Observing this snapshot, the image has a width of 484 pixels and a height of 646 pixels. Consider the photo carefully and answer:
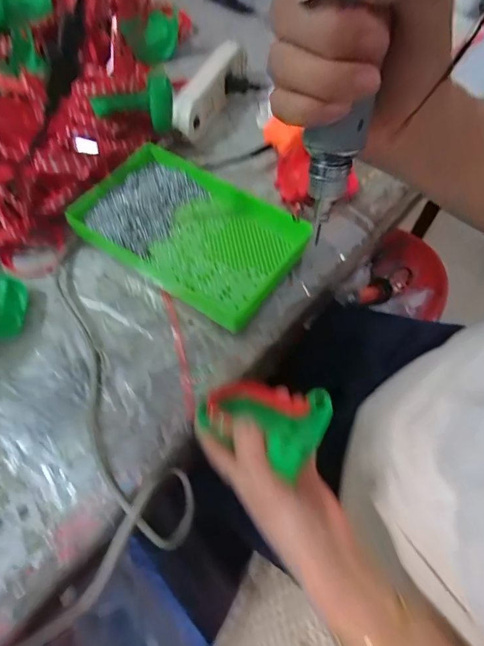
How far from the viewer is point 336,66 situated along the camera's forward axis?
0.580 feet

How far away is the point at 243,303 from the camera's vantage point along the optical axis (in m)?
0.407

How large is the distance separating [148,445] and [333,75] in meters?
0.309

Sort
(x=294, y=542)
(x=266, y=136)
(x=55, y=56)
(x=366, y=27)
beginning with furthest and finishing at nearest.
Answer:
1. (x=55, y=56)
2. (x=266, y=136)
3. (x=294, y=542)
4. (x=366, y=27)

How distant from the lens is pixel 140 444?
1.140 feet

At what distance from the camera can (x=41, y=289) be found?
438 mm

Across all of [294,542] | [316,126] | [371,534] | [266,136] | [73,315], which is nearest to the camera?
[316,126]

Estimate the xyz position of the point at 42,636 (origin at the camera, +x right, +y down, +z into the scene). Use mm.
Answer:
(-175, 274, 304)

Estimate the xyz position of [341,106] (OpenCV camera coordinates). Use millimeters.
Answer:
(46, -99, 189)

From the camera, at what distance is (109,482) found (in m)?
0.322

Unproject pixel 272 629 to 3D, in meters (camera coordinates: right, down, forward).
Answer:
(0.038, 0.389, 0.449)

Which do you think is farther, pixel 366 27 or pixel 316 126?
pixel 316 126

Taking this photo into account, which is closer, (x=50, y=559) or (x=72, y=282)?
(x=50, y=559)

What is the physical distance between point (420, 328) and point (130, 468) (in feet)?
1.304

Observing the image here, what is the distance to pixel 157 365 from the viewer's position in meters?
0.384

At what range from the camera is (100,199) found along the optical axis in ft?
1.505

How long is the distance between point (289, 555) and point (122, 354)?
0.815ft

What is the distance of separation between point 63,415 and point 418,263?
0.969 metres

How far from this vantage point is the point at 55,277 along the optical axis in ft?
1.458

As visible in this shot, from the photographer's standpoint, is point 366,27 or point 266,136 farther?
point 266,136

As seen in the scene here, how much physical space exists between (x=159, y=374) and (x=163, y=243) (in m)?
0.160

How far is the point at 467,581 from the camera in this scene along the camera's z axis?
0.247 meters

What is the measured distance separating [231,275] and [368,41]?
0.886ft
